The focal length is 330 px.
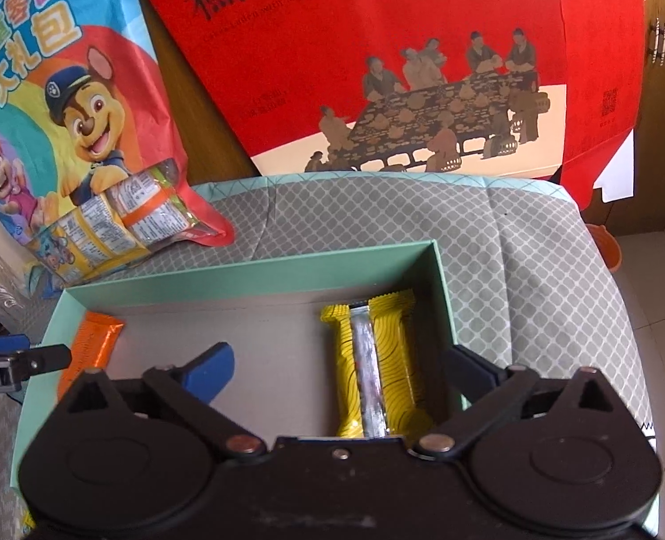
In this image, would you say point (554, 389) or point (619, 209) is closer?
point (554, 389)

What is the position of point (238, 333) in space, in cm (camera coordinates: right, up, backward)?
(-7.6, -5.1, -25.5)

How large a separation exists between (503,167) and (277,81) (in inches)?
10.08

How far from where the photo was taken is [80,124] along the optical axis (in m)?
0.25

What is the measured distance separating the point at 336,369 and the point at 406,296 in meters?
0.07

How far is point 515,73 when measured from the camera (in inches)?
9.27

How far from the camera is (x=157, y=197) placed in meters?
0.30

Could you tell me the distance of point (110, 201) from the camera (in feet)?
0.95

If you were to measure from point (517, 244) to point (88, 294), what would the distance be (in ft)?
1.36

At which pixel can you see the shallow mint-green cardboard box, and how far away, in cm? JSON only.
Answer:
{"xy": [246, 271], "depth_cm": 23.6}

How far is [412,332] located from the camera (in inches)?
8.13

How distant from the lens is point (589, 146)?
29.9 cm

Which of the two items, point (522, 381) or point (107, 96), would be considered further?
point (107, 96)

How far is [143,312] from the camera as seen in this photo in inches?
11.19

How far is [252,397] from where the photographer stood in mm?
220

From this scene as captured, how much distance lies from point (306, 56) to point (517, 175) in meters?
0.26

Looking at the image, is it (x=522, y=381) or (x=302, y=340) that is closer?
(x=522, y=381)

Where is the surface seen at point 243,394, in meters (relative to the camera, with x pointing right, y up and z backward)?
(-0.065, -0.091, -0.223)
